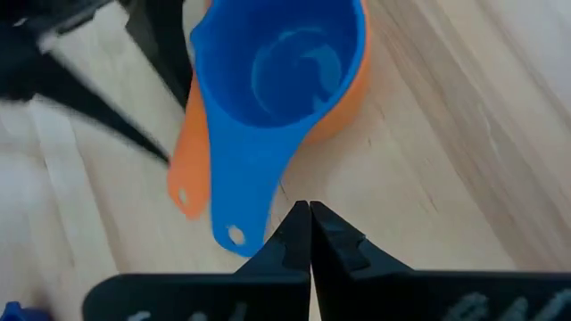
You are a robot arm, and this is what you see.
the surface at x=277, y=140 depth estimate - 4.7 in.
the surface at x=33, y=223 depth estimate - 10.8 in.
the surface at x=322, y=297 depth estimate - 3.2 in.
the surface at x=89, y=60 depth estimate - 10.1 in.
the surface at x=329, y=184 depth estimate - 6.8 in.
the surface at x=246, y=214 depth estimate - 5.2 in.
